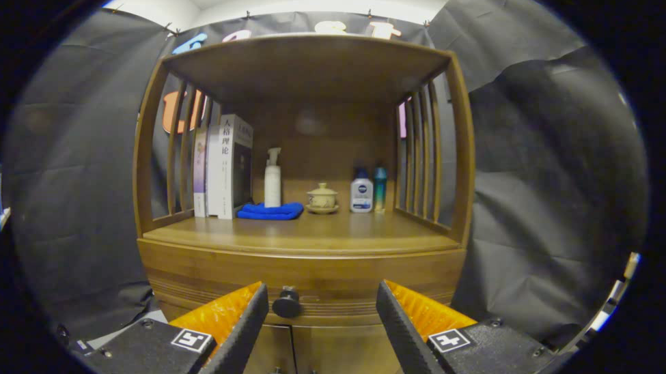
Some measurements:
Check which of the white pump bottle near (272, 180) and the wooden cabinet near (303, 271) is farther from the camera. white pump bottle
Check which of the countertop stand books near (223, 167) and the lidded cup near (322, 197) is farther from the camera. lidded cup
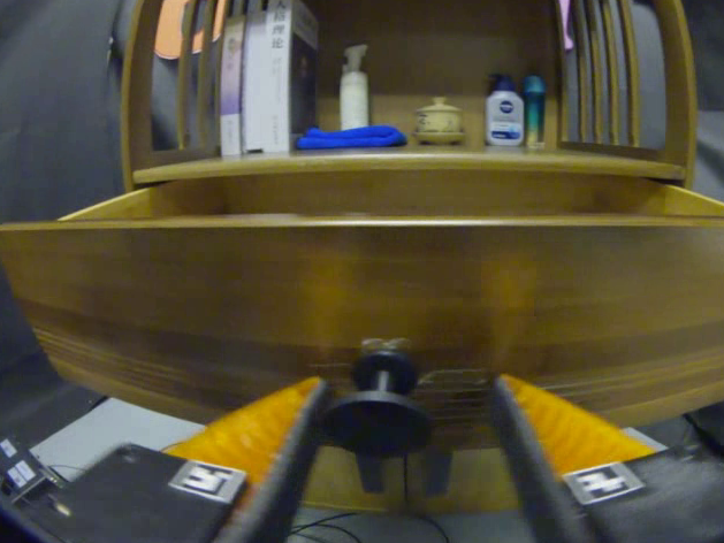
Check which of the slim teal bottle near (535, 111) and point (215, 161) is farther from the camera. slim teal bottle near (535, 111)
